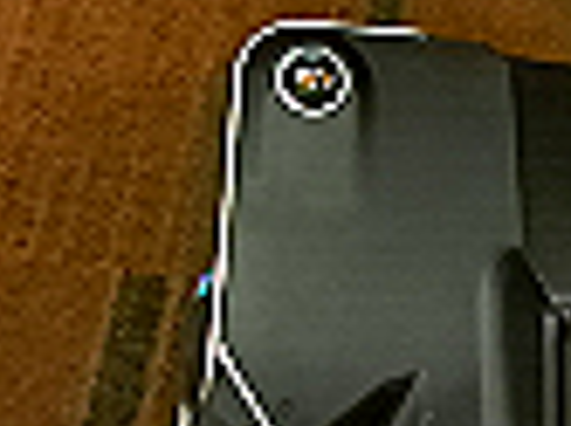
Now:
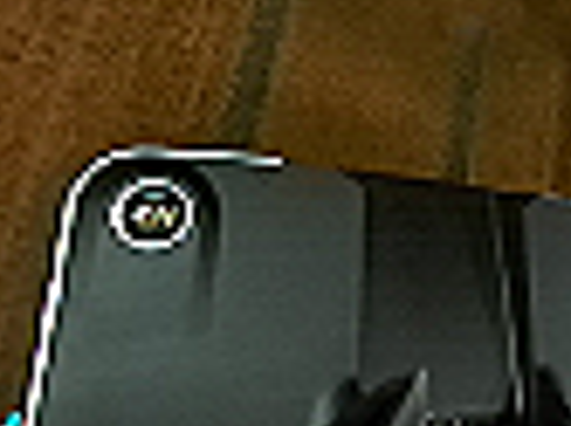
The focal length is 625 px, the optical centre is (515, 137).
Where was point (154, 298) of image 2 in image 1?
[320, 161]
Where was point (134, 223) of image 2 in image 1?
[296, 86]
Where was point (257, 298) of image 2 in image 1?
[416, 165]
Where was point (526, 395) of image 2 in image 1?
out of view
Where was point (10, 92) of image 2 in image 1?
[175, 11]
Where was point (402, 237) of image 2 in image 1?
[552, 117]
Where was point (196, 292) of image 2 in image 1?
[357, 156]
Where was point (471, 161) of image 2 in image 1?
out of view
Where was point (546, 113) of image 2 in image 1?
out of view
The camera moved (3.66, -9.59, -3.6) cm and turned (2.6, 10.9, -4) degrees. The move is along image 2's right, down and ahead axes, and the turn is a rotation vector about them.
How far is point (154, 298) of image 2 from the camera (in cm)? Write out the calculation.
Match in image 1: (320, 161)
Lens distortion: small
With the camera's turn undone = (320, 161) rotated by (-2.6, -10.9, 4) degrees = (176, 173)
Disparity in y = 173 − 298 = -125 px
Pixels from centre = 173 − 137 = 36 px
Depth = (focal length × move down − pixels from centre × move ahead) / disparity = (625 × (-9.59) − 36 × (-3.6)) / (-125) = (-5993.75 − (-129.6)) / (-125) = -5864.15 / (-125) = 46.9 cm
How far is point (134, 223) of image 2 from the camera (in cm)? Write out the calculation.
Match in image 1: (296, 86)
Lens distortion: small
With the camera's turn undone = (296, 86) rotated by (-2.6, -10.9, 4) degrees = (156, 90)
Disparity in y = 90 − 223 = -133 px
Pixels from centre = 90 − 137 = -47 px
Depth = (focal length × move down − pixels from centre × move ahead) / disparity = (625 × (-9.59) − (-47) × (-3.6)) / (-133) = (-5993.75 − 169.2) / (-133) = -6162.95 / (-133) = 46.3 cm
